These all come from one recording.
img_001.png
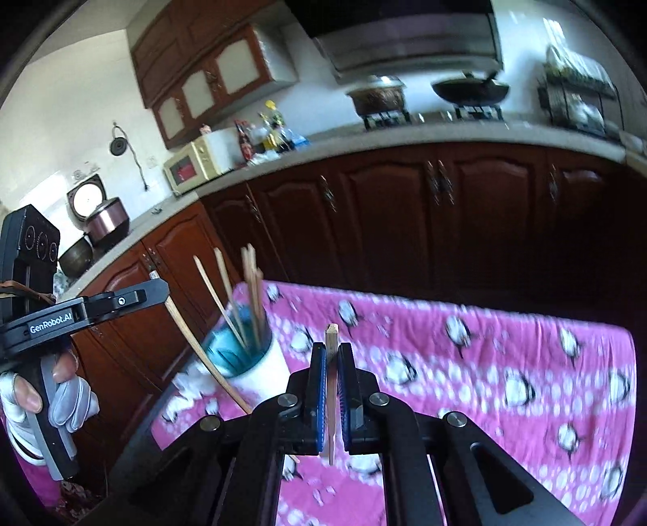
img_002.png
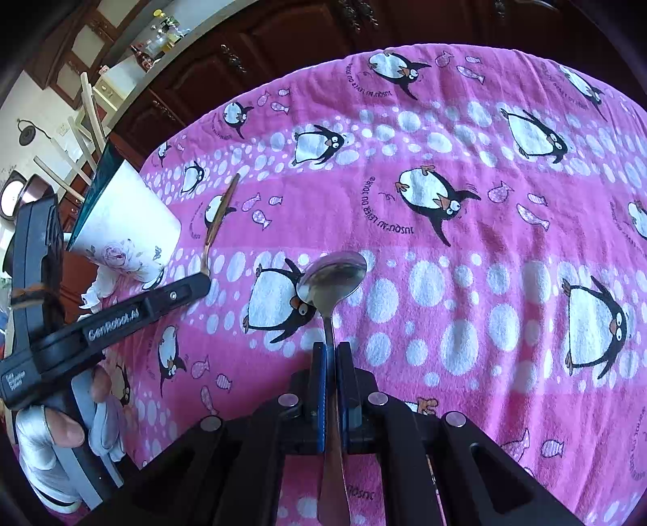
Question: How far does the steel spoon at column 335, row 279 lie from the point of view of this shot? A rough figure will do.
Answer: About 13 cm from the camera.

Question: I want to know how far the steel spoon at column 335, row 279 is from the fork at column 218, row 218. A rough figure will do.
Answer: Roughly 15 cm.

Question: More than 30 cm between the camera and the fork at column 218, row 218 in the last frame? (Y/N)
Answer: N

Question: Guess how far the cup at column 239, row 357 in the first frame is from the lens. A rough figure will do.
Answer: Depth: 38 cm.

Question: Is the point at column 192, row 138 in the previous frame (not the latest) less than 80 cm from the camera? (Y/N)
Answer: N

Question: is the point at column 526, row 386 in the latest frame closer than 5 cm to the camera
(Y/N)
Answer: N

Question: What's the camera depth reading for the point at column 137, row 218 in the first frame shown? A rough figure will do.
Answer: Its depth is about 128 cm.

